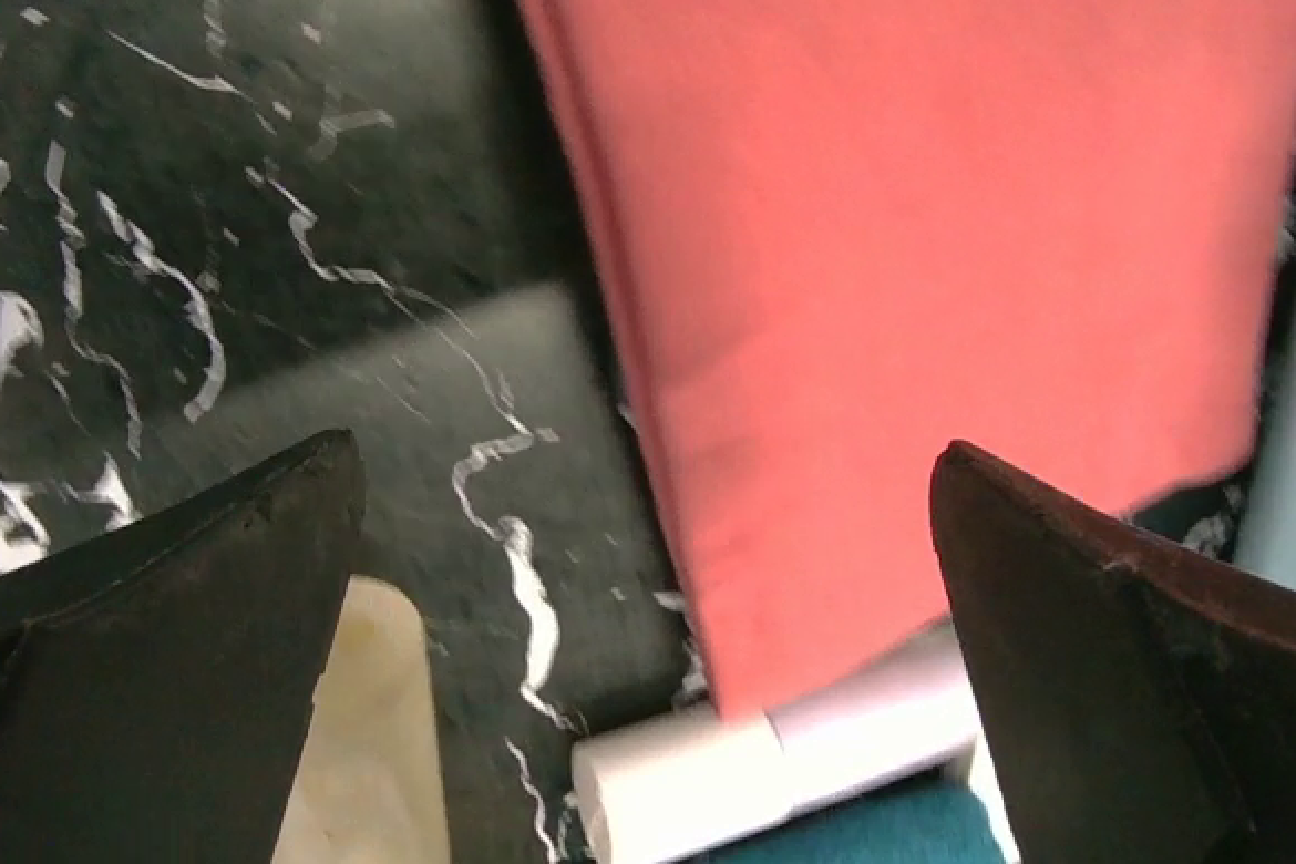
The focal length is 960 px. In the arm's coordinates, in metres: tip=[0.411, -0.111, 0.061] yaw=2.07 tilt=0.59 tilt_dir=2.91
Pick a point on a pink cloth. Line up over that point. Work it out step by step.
Pink cloth: at (920, 23)
Where the gripper would land: (550, 341)
Gap right in the picture: about 0.060 m
Gap up in the picture: about 0.060 m
Picture right, in the arm's axes = (cos(yaw), sin(yaw)) = (cos(2.07), sin(2.07)) = (-0.479, 0.878)
Picture up, in the arm's axes = (-sin(yaw), cos(yaw)) = (-0.878, -0.479)
Move = gap right * picture right + gap up * picture up = 0.060 * (-0.479, 0.878) + 0.060 * (-0.878, -0.479) = (-0.081, 0.024) m
Goal = tip + move = (0.411, -0.111) + (-0.081, 0.024) = (0.330, -0.087) m
Distance to move = sqrt((-0.081)^2 + 0.024^2) = 0.084 m
Lined up to begin with (within 0.02 m)? 0.084 >= 0.02, so no
